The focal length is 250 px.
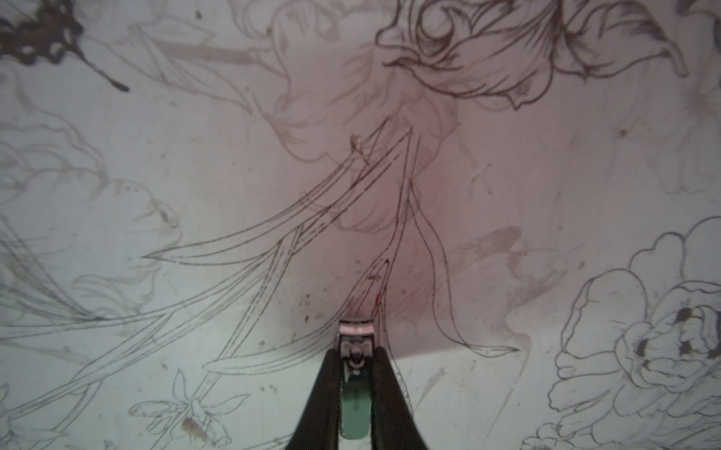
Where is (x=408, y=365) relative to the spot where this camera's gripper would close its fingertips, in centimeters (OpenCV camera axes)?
(2.1, 0.4, 0.7)

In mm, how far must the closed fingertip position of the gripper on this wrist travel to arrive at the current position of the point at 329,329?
16

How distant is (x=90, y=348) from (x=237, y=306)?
56mm

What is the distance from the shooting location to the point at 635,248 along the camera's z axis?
9.4cm

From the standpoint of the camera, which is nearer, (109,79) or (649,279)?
(109,79)

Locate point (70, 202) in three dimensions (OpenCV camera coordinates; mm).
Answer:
(-88, -5, 78)

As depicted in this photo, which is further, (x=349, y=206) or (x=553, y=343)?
(x=553, y=343)

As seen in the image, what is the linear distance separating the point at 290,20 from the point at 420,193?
2.34 inches

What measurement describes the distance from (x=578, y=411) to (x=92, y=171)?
208 millimetres

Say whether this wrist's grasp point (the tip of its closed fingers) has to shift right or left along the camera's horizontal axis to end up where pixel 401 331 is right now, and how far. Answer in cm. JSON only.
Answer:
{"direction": "right", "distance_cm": 1.7}

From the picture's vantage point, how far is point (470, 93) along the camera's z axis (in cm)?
7.6

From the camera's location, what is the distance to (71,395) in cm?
9.7

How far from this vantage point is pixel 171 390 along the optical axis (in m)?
0.099

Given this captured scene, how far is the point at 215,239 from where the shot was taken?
84 mm

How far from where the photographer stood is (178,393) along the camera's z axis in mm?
99

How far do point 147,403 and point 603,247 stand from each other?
183 millimetres

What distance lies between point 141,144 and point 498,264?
0.122 meters

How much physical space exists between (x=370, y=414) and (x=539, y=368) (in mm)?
77

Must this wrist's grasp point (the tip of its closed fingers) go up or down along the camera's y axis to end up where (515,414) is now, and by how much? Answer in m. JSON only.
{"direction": "down", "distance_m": 0.031}

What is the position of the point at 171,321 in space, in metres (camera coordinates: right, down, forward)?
(-0.066, 0.034, 0.091)

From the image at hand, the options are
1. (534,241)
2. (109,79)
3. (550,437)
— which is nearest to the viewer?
(109,79)

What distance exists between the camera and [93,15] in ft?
0.216

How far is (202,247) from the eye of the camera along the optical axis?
0.276ft

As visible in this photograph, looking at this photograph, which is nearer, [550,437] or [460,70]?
[460,70]

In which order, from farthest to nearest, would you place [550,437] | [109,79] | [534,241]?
[550,437] > [534,241] > [109,79]

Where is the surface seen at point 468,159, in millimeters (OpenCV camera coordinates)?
(37, -18, 82)

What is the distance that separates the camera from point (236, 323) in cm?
9.3
